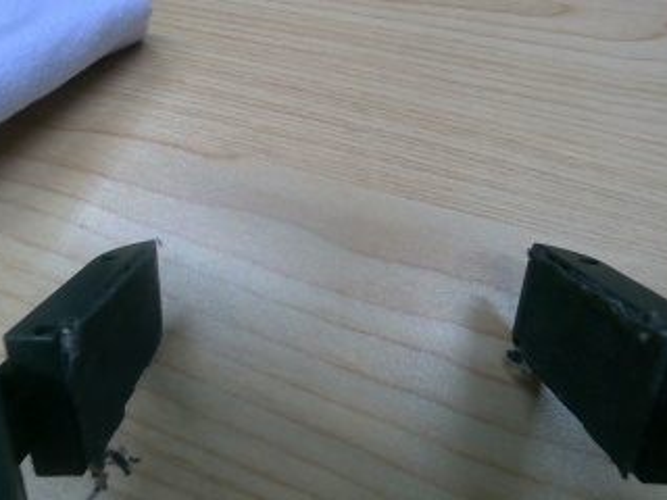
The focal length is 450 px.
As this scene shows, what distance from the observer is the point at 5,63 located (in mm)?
105

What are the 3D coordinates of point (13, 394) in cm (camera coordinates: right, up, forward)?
(-4.4, -2.0, 5.8)

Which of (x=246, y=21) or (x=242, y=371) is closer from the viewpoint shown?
(x=242, y=371)

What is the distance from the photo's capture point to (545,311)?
0.273ft

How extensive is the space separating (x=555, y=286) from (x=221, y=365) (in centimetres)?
6.6

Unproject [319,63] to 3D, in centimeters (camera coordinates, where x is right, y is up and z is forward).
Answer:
(-0.4, 5.9, 14.3)

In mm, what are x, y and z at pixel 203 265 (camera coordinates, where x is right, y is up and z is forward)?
(-31, -4, 107)

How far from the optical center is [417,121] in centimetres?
13.4

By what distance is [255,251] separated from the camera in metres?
0.11

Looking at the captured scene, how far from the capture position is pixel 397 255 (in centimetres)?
11.2

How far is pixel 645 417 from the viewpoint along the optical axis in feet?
0.21

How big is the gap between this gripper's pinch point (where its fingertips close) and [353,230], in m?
0.01

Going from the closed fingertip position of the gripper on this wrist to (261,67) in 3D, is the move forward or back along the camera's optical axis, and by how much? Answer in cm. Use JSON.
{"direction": "forward", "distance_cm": 2.7}

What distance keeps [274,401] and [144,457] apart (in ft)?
0.09

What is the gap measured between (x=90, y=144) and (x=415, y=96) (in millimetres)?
96

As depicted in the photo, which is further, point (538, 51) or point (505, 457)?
point (538, 51)

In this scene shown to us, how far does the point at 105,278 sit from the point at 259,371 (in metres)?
0.04

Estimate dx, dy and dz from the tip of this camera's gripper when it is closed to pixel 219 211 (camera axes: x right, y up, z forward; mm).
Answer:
(-28, 16, 2)

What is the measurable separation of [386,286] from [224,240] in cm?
4.1

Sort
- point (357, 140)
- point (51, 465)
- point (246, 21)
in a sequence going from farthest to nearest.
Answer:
point (246, 21) → point (357, 140) → point (51, 465)

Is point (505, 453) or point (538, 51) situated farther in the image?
point (538, 51)

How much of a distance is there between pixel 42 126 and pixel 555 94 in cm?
15.2

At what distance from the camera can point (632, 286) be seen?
7.4 cm

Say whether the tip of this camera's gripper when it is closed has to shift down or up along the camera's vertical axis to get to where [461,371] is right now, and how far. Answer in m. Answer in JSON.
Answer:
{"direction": "down", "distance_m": 0.020}

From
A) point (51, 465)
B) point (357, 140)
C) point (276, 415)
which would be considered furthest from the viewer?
point (357, 140)

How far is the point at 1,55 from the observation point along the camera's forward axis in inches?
4.16

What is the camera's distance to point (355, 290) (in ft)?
0.35
